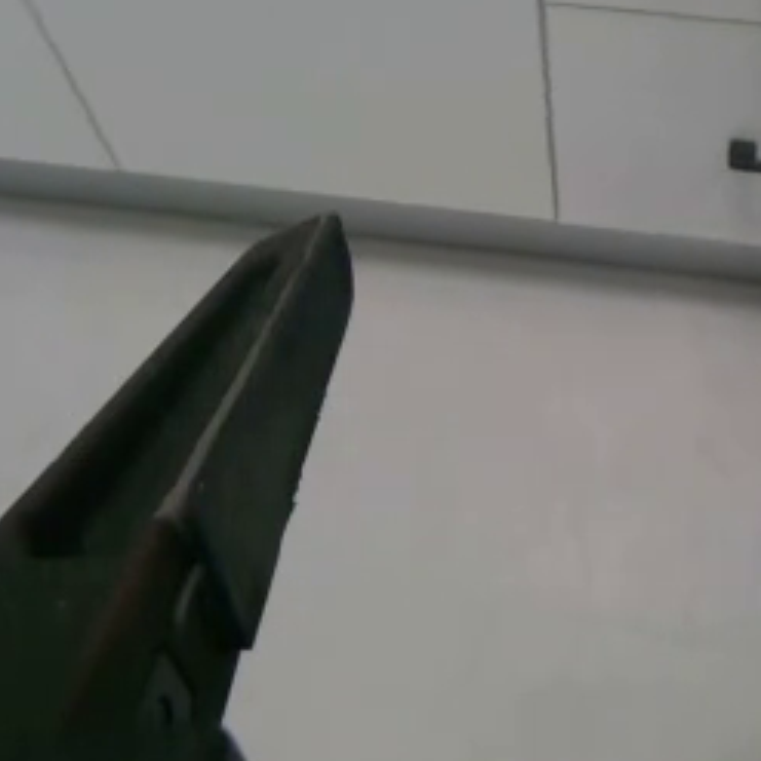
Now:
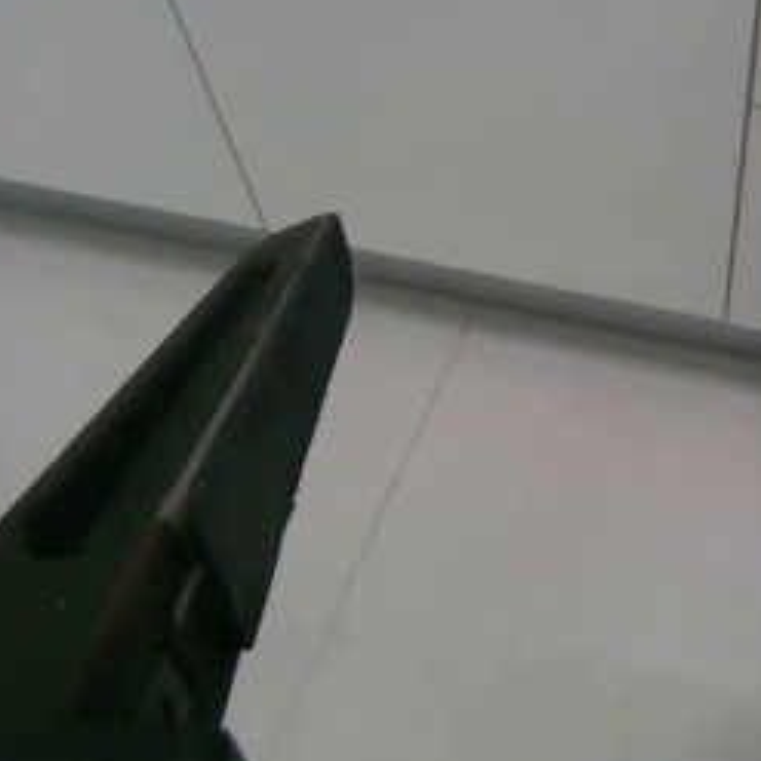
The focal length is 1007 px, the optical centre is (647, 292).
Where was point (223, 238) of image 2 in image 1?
[83, 191]
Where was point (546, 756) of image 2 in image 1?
[409, 618]
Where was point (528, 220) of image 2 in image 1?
[362, 135]
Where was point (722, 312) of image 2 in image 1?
[552, 212]
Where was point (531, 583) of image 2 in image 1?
[391, 473]
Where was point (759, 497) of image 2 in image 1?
[603, 383]
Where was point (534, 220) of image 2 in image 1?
[367, 135]
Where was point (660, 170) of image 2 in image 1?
[473, 73]
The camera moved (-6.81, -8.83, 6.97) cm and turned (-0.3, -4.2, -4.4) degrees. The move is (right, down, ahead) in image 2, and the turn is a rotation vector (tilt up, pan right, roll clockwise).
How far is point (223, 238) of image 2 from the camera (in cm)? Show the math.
Same point in image 1: (83, 191)
Lens distortion: small
Without the rotation = (83, 191) rotated by (0.3, 4.2, 4.4) degrees = (185, 151)
Disparity in y = 151 − 238 = -87 px
Pixels from centre = 151 − 292 = -141 px
Depth = (focal length × move down − pixels from centre × move ahead) ÷ disparity = (1007 × (-8.83) − (-141) × 6.97) ÷ (-87) = (-8891.81 − (-982.77)) ÷ (-87) = -7909.04 ÷ (-87) = 90.9 cm
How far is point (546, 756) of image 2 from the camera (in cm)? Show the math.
Same point in image 1: (409, 618)
Lens distortion: small
Without the rotation = (409, 618) rotated by (0.3, 4.2, 4.4) degrees = (462, 591)
Disparity in y = 591 − 756 = -165 px
Pixels from centre = 591 − 292 = 299 px
Depth = (focal length × move down − pixels from centre × move ahead) ÷ disparity = (1007 × (-8.83) − 299 × 6.97) ÷ (-165) = (-8891.81 − 2084.03) ÷ (-165) = -10975.84 ÷ (-165) = 66.5 cm
